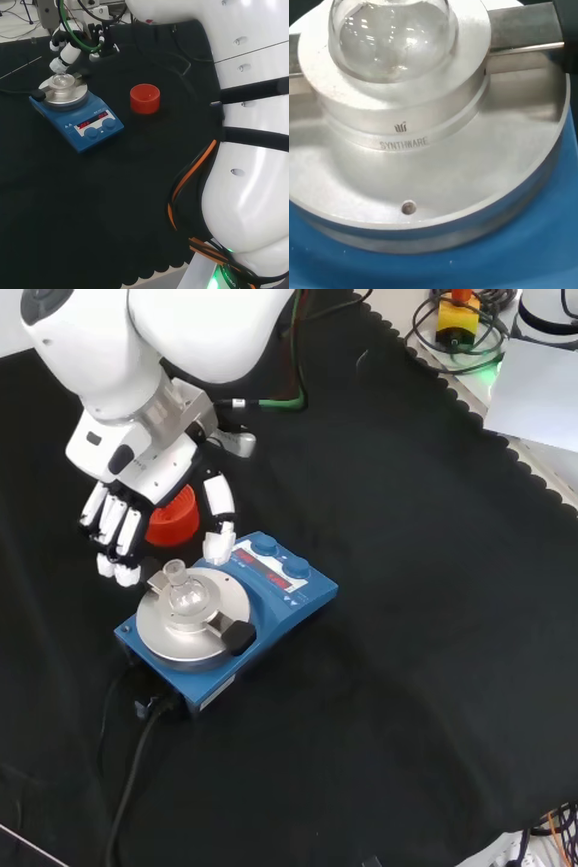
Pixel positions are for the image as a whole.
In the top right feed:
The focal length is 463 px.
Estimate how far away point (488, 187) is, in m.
0.18
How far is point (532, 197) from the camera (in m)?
0.20
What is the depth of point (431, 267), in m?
0.20
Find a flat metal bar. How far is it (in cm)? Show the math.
Position in the image: (521, 27)
Edges: (491, 41), (560, 32)
Size in pixels = √((560 - 491)² + (41 - 32)²) = 70 px
Physical size ≈ 2.7 cm
Distance = focal length · physical size / size in pixels = 463 · 2.7 / 70 = 17.9 cm
